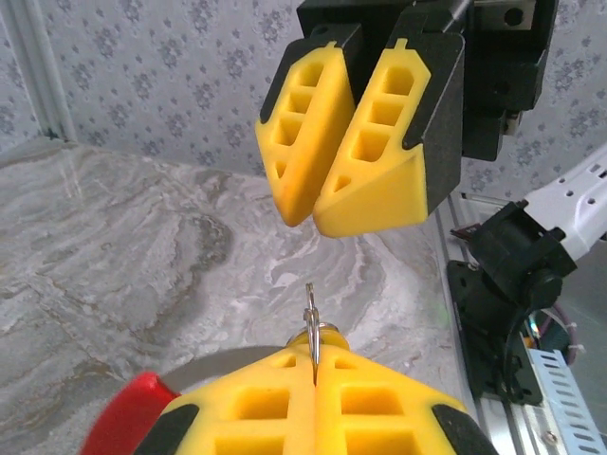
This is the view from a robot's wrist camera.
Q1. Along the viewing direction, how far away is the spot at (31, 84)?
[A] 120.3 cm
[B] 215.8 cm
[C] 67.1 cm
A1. [C]

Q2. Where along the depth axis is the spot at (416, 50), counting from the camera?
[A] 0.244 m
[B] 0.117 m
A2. [B]

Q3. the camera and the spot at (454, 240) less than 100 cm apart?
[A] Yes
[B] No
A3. [A]

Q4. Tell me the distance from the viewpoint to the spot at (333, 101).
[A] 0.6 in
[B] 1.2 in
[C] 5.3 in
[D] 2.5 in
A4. [C]

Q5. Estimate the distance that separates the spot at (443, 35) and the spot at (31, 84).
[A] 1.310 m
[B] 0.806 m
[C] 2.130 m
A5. [B]

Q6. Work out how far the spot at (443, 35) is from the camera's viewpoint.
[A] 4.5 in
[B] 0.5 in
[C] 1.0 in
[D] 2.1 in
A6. [A]

